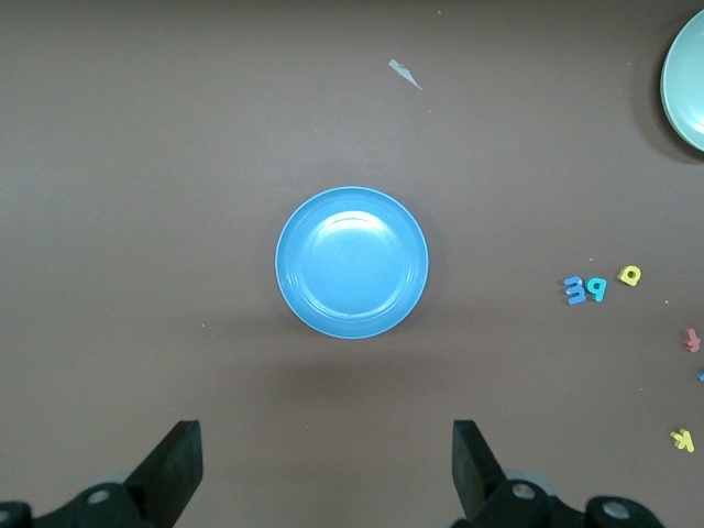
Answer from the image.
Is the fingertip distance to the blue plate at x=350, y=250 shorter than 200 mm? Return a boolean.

false

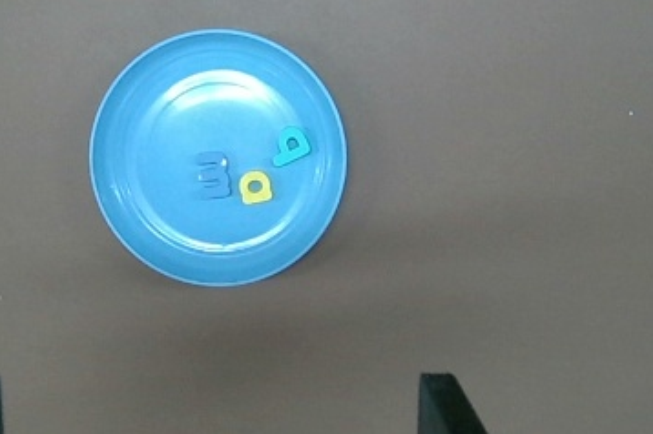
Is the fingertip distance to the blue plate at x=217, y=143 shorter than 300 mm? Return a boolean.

false

